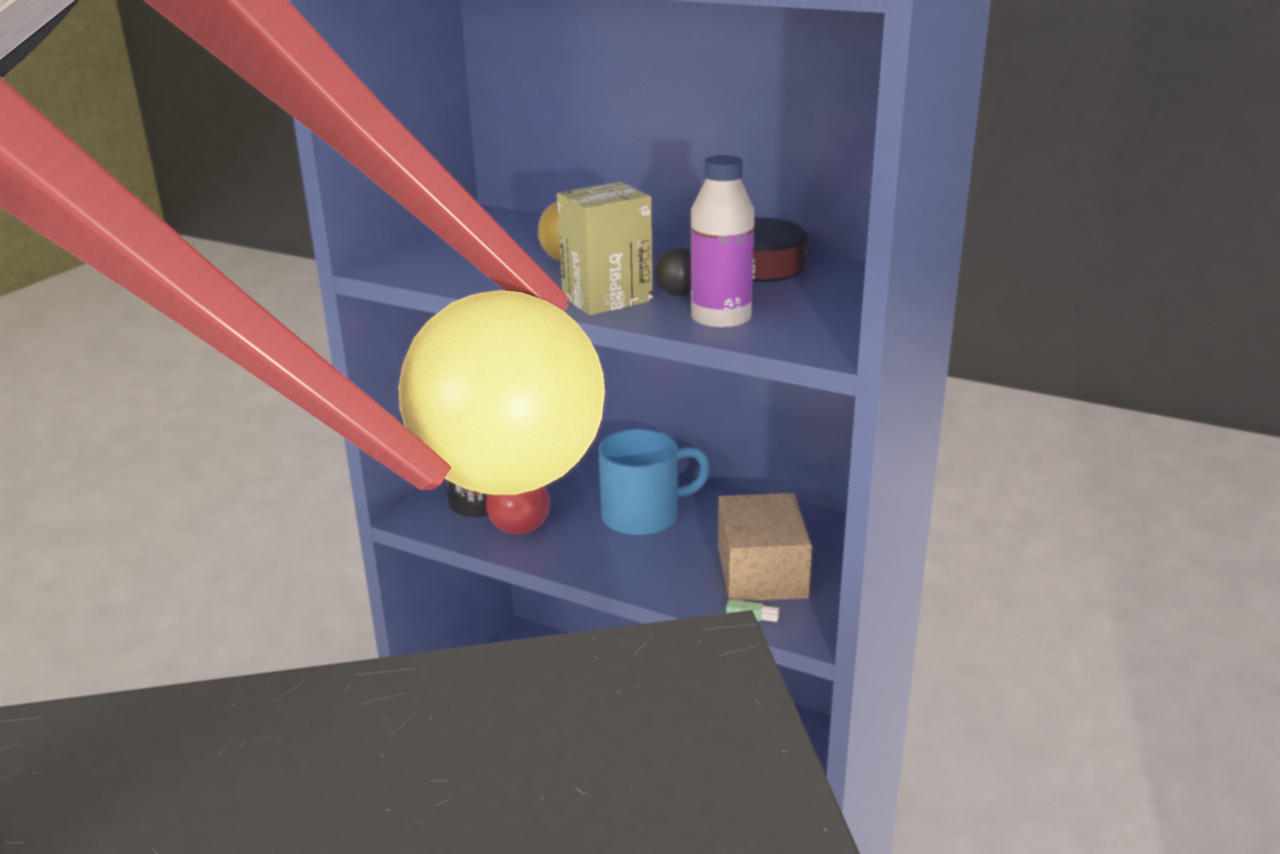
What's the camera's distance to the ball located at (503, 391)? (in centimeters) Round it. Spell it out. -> twenty-three centimetres
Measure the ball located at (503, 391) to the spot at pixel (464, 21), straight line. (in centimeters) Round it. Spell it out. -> one hundred six centimetres
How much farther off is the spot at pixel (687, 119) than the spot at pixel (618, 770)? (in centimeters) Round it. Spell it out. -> fifty-five centimetres
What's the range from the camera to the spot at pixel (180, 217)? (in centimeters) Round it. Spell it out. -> three hundred eighty-three centimetres
